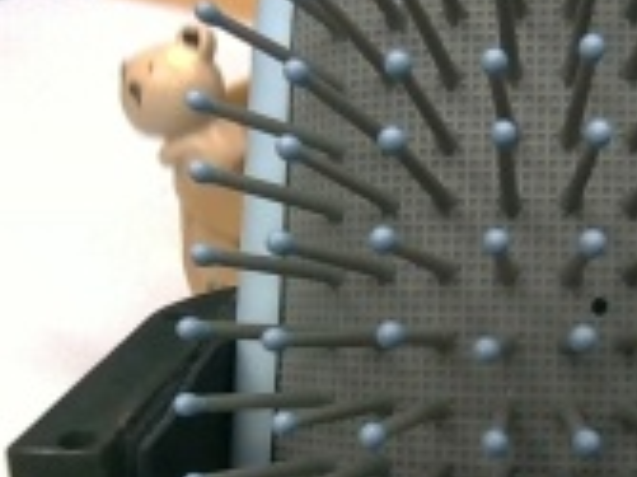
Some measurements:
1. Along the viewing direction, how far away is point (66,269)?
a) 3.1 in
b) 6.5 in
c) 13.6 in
c
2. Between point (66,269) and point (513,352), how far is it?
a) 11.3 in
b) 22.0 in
a
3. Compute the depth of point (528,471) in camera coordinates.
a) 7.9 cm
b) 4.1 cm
a
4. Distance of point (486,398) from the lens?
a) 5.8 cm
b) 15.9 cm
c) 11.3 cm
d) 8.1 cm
d
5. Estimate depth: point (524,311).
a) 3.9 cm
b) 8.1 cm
b
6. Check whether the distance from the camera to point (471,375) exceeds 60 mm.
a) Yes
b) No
a
